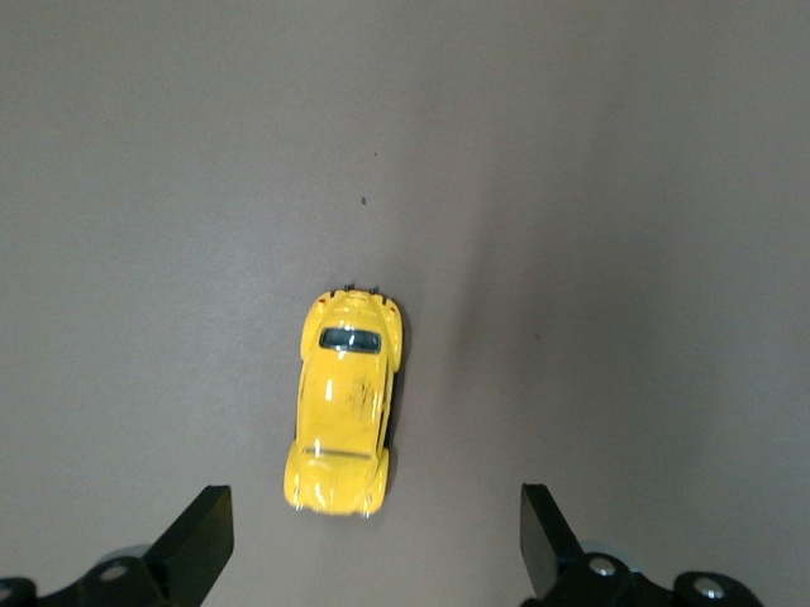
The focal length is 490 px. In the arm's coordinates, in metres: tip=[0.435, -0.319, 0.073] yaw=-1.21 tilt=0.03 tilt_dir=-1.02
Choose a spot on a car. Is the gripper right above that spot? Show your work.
Car: pixel (344, 402)
Spot straight below the gripper: (381, 444)
Error right in the picture ≈ -0.015 m
Error up in the picture ≈ 0.019 m
Picture right, in the arm's axes = (cos(yaw), sin(yaw)) = (cos(-1.21), sin(-1.21)) = (0.353, -0.936)
Picture up, in the arm's axes = (-sin(yaw), cos(yaw)) = (0.936, 0.353)
Move = error right × picture right + error up × picture up = -0.015 × (0.353, -0.936) + 0.019 × (0.936, 0.353) = (0.012, 0.021) m
Target = tip + move = (0.435, -0.319) + (0.012, 0.021) = (0.447, -0.298) m
Distance to move = √(0.012² + 0.021²) = 0.024 m
Lined up (within 0.02 m)? 0.024 ≥ 0.02, so no
